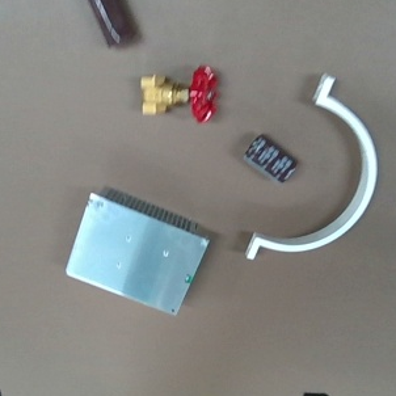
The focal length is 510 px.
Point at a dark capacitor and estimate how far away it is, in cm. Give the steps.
Pixel: (273, 159)
Endpoints: (249, 144), (292, 174)
Size in pixels = √((292 - 249)² + (174 - 144)²) = 52 px
True size ≈ 5.2 cm
Distance = focal length · true size / size in pixels = 510 · 5.2 / 52 = 51.0 cm
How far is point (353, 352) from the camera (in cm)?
60.0
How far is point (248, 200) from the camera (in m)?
0.543
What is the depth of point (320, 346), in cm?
60.1
